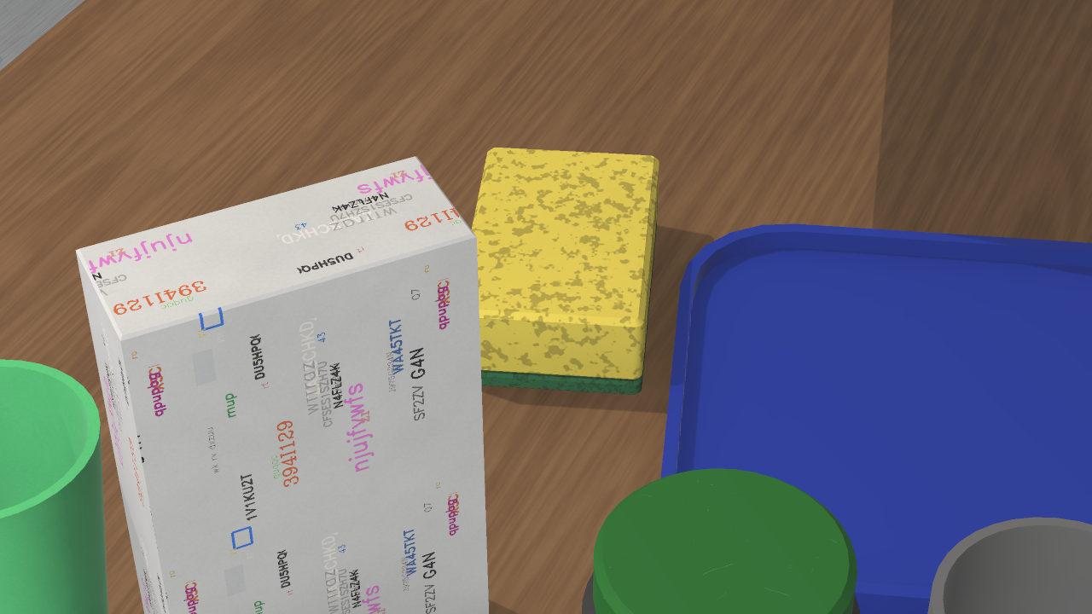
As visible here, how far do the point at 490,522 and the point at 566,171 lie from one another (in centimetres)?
15.3

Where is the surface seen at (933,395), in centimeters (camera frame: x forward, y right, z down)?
(71.0, 13.3, 3.0)

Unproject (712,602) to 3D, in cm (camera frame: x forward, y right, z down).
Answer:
(45.5, 3.7, 6.5)

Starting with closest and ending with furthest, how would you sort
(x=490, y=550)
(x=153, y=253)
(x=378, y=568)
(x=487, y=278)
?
1. (x=153, y=253)
2. (x=378, y=568)
3. (x=490, y=550)
4. (x=487, y=278)

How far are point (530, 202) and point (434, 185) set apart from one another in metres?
0.211

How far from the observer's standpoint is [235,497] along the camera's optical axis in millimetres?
536

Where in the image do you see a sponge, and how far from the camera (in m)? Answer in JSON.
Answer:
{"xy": [565, 269], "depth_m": 0.716}

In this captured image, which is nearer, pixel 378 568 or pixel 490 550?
pixel 378 568

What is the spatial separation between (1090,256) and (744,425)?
0.519ft

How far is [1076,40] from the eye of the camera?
0.889 m

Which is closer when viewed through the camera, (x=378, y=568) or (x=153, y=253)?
(x=153, y=253)

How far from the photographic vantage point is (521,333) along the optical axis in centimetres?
70.1

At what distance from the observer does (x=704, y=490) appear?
1.579 ft

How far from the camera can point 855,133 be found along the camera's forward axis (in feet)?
2.743

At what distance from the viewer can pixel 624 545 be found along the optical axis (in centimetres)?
46.8

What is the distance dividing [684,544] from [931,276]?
1.044 feet

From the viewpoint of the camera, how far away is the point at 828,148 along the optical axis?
82.8 centimetres

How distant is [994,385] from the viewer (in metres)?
0.713
